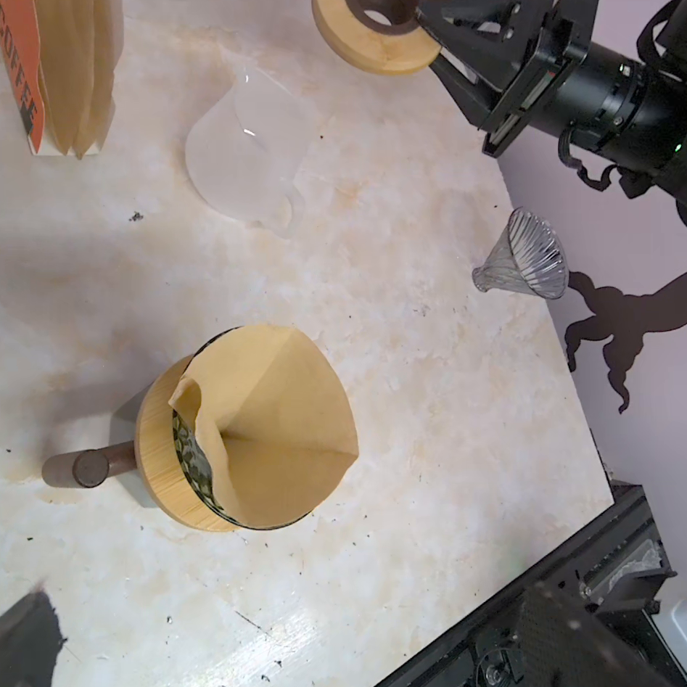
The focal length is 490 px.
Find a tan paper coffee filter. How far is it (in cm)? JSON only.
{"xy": [257, 400], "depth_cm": 28.8}
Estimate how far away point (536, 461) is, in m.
0.604
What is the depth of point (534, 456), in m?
0.604
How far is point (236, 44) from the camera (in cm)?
52.3
